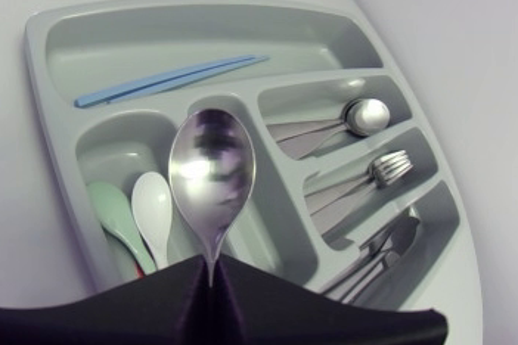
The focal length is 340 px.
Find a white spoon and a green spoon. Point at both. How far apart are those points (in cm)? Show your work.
White spoon: pixel (151, 205), depth ≈ 18.9 cm
Green spoon: pixel (111, 213), depth ≈ 17.8 cm
Difference in the image plane ≈ 2.1 cm
Depth difference = 18.9 - 17.8 = 1.1 cm
Total distance = √(difference in the image plane² + depth difference²) = √(2.1² + 1.1²) = 2.4 cm
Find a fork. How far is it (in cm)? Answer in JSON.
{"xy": [388, 165], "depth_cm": 32.3}
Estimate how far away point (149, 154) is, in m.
0.202
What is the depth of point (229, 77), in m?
0.278
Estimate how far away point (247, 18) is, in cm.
27.2
